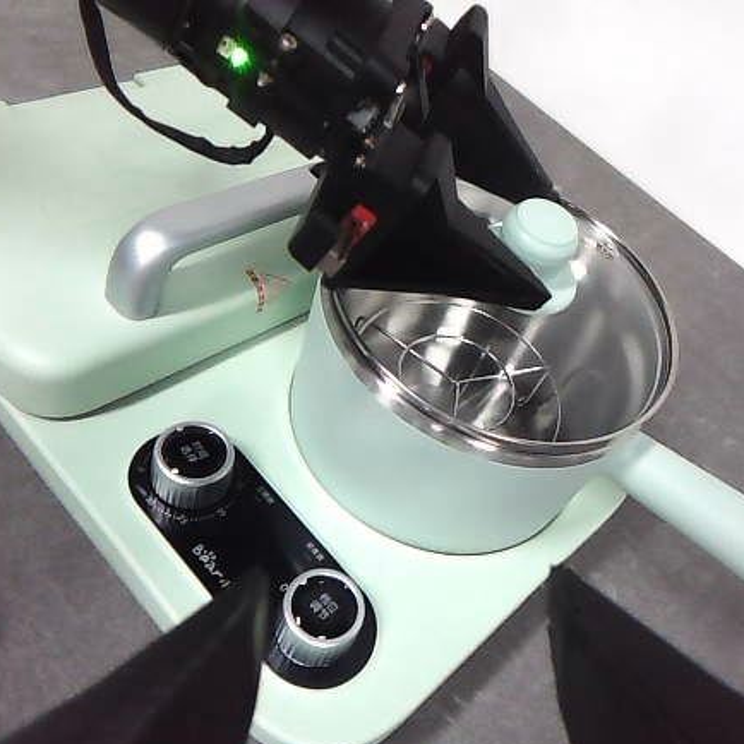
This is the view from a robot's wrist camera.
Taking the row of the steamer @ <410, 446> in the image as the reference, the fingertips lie below it.
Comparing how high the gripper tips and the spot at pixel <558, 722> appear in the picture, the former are higher.
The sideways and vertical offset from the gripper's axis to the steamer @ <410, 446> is 1 millimetre to the right and 50 millimetres down.
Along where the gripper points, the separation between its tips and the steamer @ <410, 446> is 170 millimetres.
